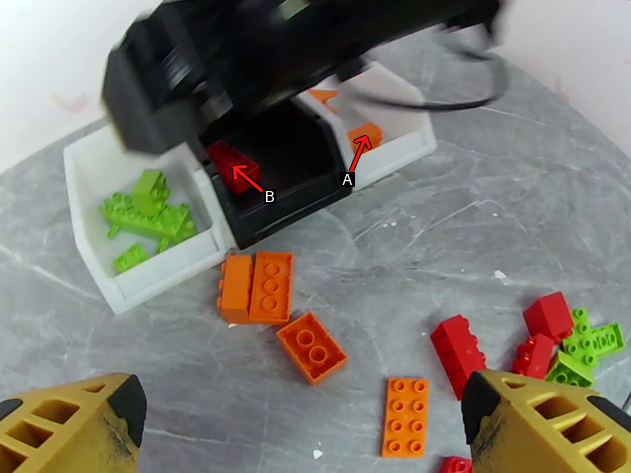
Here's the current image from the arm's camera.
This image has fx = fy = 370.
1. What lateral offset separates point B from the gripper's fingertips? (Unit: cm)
left 7.3 centimeters
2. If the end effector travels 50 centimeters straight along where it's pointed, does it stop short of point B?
no
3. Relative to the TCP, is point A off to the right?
yes
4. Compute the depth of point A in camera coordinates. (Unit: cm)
approximately 38.7 centimeters
